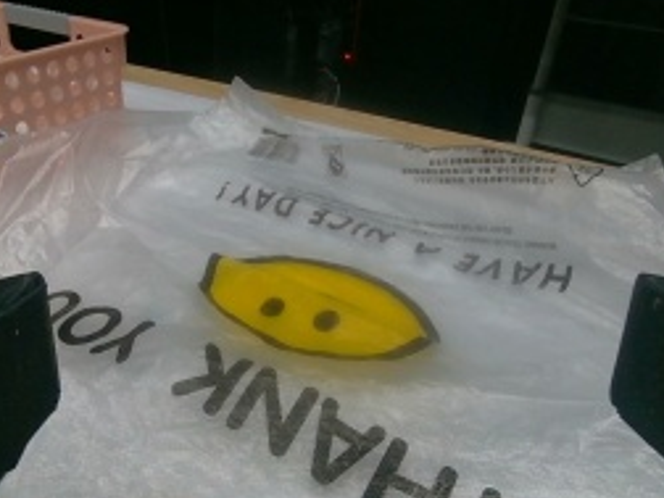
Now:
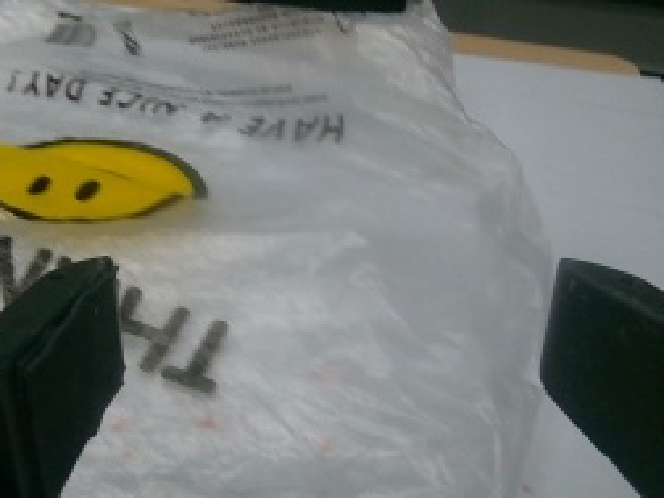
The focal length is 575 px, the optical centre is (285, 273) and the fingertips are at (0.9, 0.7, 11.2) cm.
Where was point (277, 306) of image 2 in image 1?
[552, 481]
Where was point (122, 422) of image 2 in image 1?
out of view
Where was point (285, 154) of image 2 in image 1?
[507, 297]
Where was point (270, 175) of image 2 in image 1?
[497, 320]
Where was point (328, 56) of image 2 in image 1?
[559, 206]
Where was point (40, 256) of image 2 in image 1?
[308, 396]
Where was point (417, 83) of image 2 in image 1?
out of view
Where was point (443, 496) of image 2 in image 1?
out of view
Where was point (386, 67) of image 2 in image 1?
[630, 225]
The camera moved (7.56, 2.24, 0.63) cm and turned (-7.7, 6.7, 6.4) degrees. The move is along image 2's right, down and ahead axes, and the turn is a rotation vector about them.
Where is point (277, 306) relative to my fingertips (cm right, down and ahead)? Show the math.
Match in image 1: (552, 481)
Lens distortion: small
Corrected for the turn = (552, 481) rotated by (7.7, -6.7, -6.4) degrees = (482, 365)
Parallax in x = 482 - 277 = 205 px
Pixels from centre = 482 - 285 = 197 px
Depth = (focal length × move right - pixels from centre × move ahead) / parallax = (575 × 7.56 - 197 × 0.63) / 205 = (4347 - 124.11) / 205 = 4222.89 / 205 = 20.6 cm
Right of the camera = (x - centre x) × depth / focal length = (277 - 285) × 20.6 / 575 = -0.3 cm
Down from the camera = (y - centre y) × depth / focal length = (306 - 273) × 20.6 / 575 = 1.2 cm
Offset = (right, down, depth) - fingertips = (-0.3, 1.2, 20.6) - (0.9, 0.7, 11.2) = (-1.2, 0.5, 9.4) cm
Between the fingers? no
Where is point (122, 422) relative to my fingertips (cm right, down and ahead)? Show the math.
Match in image 1: out of view, so can't triangulate
Depth ≈ 17.4 cm
Right of the camera = (x - centre x) × depth / focal length = (122 - 285) × 17.4 / 575 = -4.9 cm
Down from the camera = (y - centre y) × depth / focal length = (422 - 273) × 17.4 / 575 = 4.5 cm
Offset = (right, down, depth) - fingertips = (-4.9, 4.5, 17.4) - (0.9, 0.7, 11.2) = (-5.8, 3.8, 6.2) cm
Between the fingers? no
